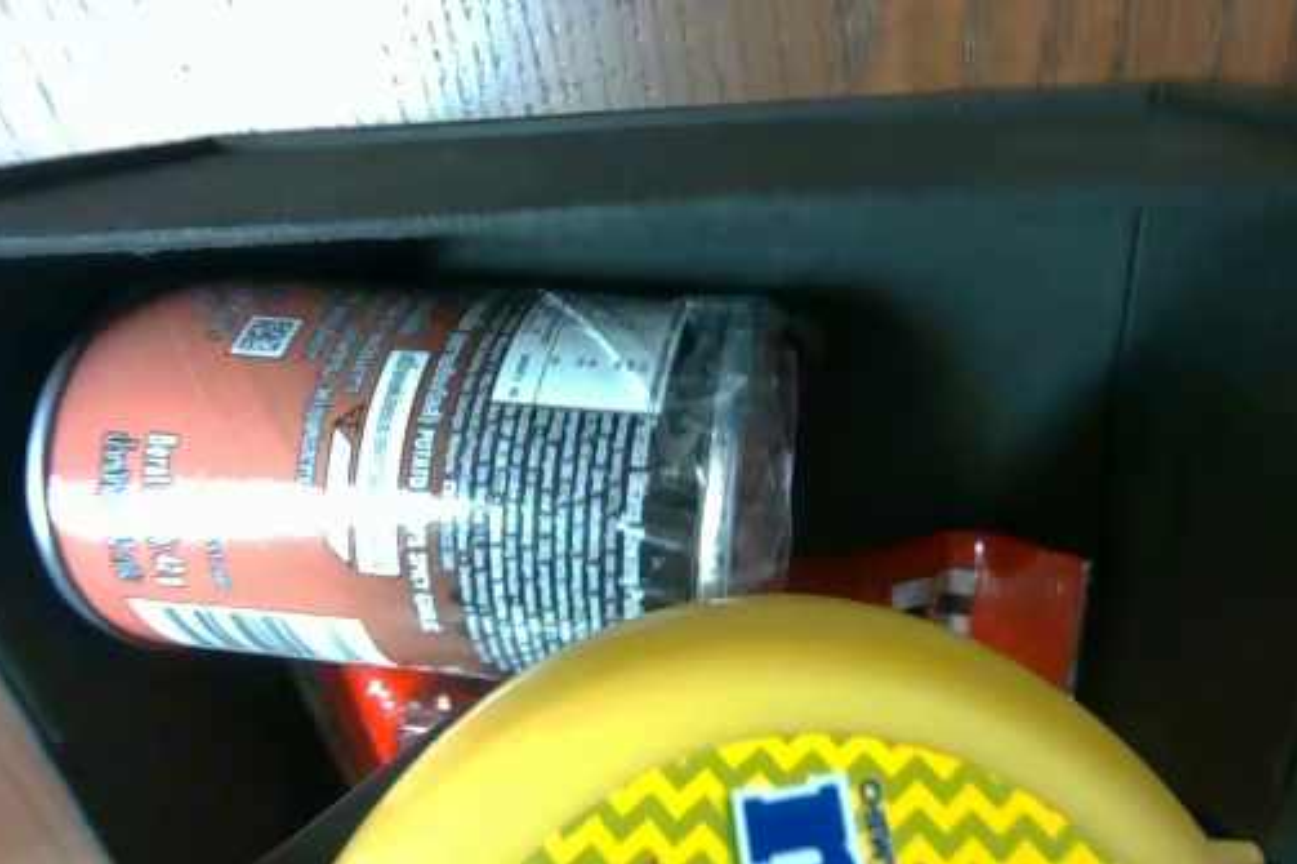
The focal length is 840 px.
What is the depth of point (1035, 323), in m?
0.159
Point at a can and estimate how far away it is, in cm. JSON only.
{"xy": [416, 478], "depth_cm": 11.3}
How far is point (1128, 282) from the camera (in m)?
0.154
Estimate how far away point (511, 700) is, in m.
0.063
